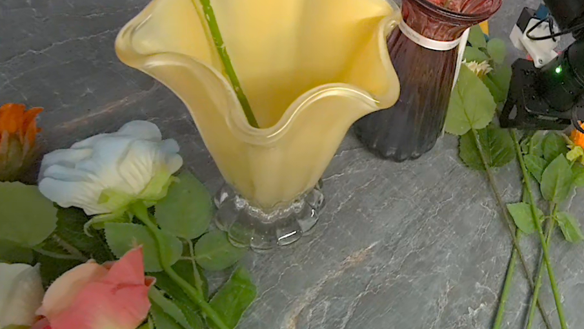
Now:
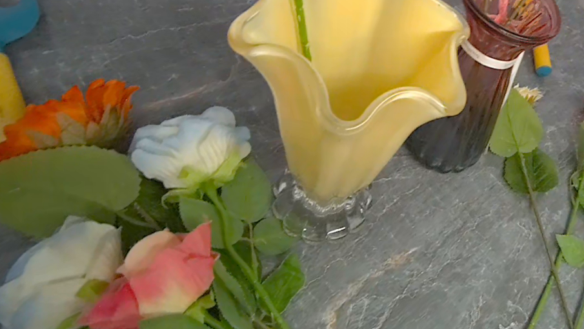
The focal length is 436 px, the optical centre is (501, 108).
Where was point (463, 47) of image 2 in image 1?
[400, 31]
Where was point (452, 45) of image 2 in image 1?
[381, 32]
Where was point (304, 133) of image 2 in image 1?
[227, 143]
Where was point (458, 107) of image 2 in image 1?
[391, 99]
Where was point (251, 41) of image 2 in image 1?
[144, 50]
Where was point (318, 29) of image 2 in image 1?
[234, 27]
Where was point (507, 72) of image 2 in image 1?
[453, 52]
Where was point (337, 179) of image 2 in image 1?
[277, 185]
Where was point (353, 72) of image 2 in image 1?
[282, 68]
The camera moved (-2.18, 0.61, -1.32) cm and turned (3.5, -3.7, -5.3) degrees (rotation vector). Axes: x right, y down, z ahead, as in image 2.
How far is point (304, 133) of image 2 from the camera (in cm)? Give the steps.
Same point in image 1: (227, 143)
Lens distortion: small
Without the rotation = (227, 143) rotated by (-3.5, 3.7, 5.3) degrees = (260, 145)
Shift in x = 260 - 304 = -44 px
Pixels from centre = 260 - 501 = -241 px
Depth = (focal length * move right - pixels from centre * move ahead) / shift = (436 * (-2.18) - (-241) * (-1.32)) / (-44) = (-950.48 - 318.12) / (-44) = -1268.6 / (-44) = 28.8 cm
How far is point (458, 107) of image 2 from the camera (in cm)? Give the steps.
Same point in image 1: (391, 99)
Lens distortion: small
Without the rotation = (391, 99) rotated by (-3.5, 3.7, 5.3) degrees = (421, 117)
Shift in x = 421 - 458 = -37 px
Pixels from centre = 421 - 501 = -80 px
Depth = (focal length * move right - pixels from centre * move ahead) / shift = (436 * (-2.18) - (-80) * (-1.32)) / (-37) = (-950.48 - 105.6) / (-37) = -1056.08 / (-37) = 28.5 cm
